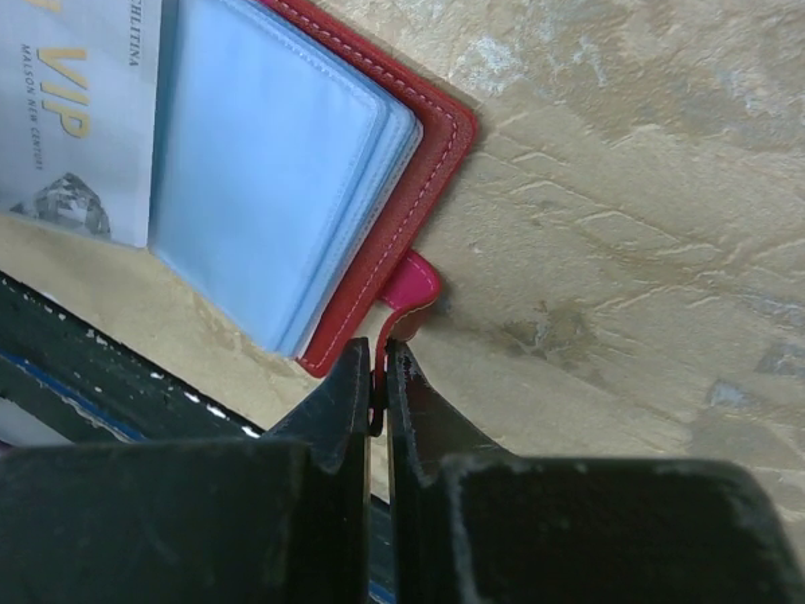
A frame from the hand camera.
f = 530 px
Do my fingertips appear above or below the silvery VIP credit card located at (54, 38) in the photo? below
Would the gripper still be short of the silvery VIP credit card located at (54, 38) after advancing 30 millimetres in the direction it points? yep
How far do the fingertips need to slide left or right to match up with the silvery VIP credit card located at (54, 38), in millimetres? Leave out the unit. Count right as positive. -82
